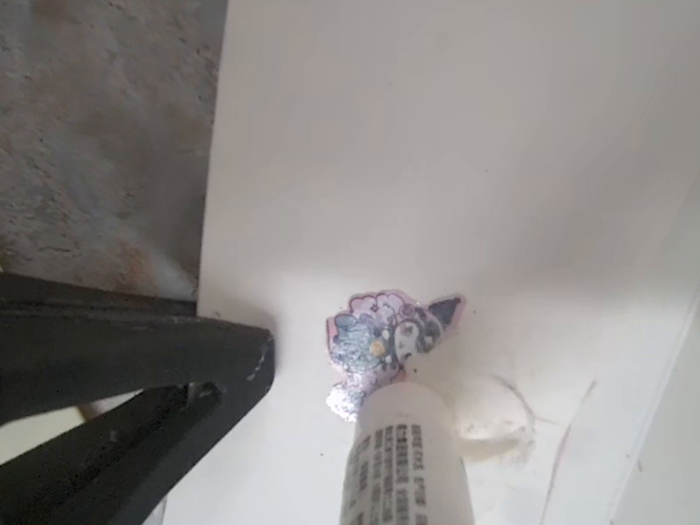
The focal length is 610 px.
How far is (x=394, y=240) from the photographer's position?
0.139m

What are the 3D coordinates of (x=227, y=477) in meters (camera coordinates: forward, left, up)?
(0.165, 0.032, -0.053)

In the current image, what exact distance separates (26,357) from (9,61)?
0.081m

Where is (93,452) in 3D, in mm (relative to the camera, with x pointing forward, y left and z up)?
(133, 53, -38)

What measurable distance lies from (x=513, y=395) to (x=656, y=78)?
0.072 meters

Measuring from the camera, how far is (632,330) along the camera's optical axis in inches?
5.24

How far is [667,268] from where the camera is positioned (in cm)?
12.8

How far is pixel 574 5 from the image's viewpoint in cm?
11.9

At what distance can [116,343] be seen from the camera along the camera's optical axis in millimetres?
111

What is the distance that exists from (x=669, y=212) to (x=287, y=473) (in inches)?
4.31

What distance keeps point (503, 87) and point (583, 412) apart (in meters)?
0.073

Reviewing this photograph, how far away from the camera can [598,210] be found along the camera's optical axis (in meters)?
0.128

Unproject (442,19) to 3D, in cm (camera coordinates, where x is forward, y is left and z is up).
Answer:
(12.5, -1.9, 4.6)

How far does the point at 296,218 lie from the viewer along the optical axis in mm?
142

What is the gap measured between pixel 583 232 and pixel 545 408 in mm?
41

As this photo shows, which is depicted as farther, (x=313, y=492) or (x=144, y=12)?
(x=313, y=492)

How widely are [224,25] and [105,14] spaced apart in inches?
1.07

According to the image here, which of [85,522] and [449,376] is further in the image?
[449,376]

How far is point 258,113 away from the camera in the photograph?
5.45 inches

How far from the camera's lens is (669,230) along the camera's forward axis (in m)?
0.126
